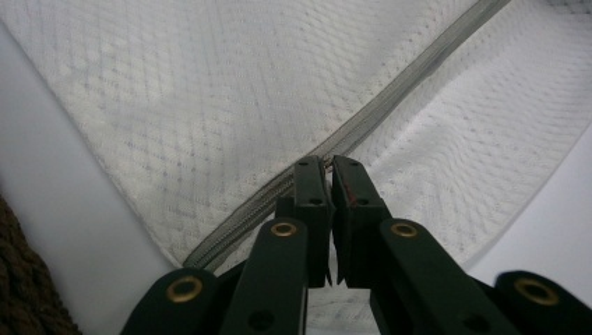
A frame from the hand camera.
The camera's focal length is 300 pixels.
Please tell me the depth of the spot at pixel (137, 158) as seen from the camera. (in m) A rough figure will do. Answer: 0.13 m
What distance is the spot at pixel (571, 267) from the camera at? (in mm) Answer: 134 mm
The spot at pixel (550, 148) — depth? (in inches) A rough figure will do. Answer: 6 in
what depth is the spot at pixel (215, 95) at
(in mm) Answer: 143 mm
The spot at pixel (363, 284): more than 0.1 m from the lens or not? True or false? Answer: False
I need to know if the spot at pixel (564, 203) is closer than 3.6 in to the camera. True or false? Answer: False
